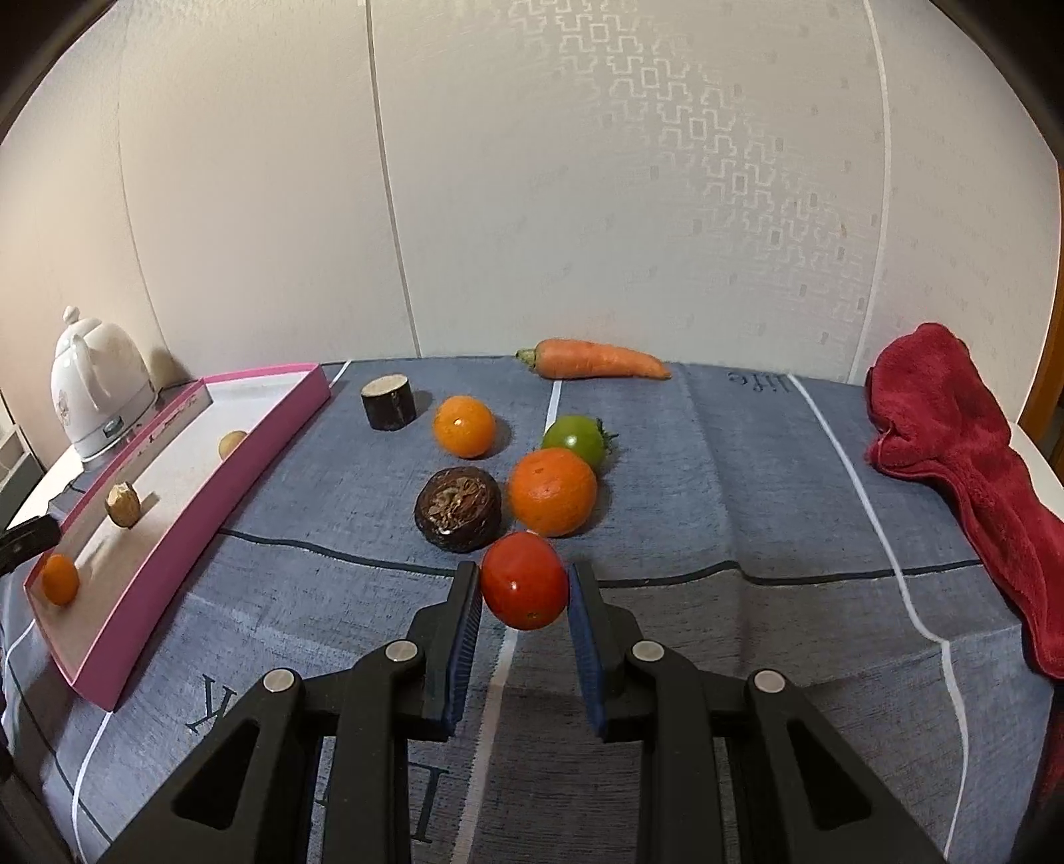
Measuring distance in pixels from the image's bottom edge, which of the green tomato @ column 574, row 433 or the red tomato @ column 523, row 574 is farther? the green tomato
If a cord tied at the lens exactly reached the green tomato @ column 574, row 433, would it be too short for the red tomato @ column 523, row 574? no
